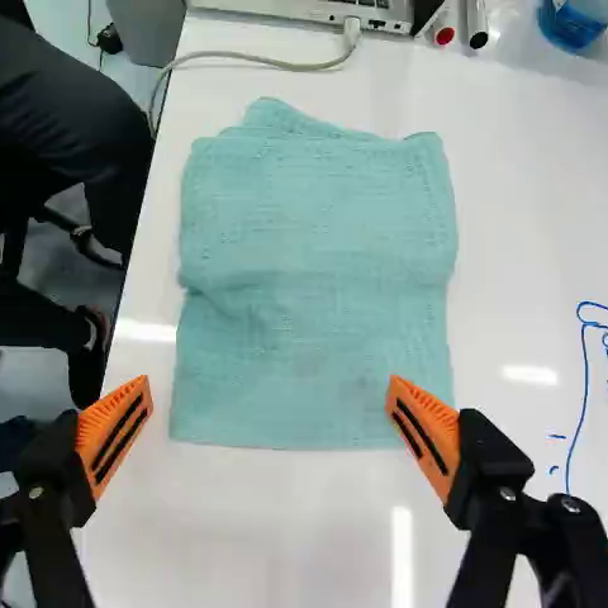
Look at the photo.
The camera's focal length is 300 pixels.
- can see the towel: true
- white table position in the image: (556,242)
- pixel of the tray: not in view
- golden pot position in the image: no golden pot in view
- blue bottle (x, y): (575,19)
